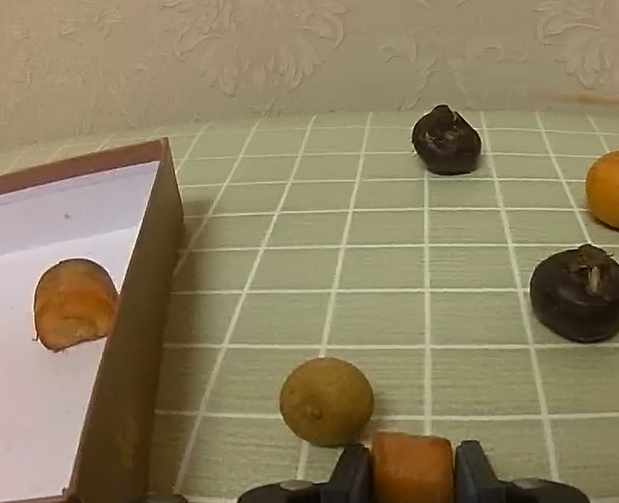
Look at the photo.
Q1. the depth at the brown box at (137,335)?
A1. Roughly 19.4 cm.

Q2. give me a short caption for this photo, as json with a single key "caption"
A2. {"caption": "a gripper holding an orange chunk near scattered fruit and an open box"}

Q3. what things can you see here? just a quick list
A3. open box, orange chunks, dark fruits, brownish fruit, orange fruit, gripper

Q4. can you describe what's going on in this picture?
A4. a gripper is holding an orange chunk over a green surface with a white grid pattern. a few round fruits are scattered around, some dark, one brownish and one orange, and a box on the left with a white inside has another orange piece in it. behind it all is a pale wall with an embossed floral pattern.

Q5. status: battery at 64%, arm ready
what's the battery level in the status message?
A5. 64%

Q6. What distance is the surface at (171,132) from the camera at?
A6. 42.4 cm from the camera.

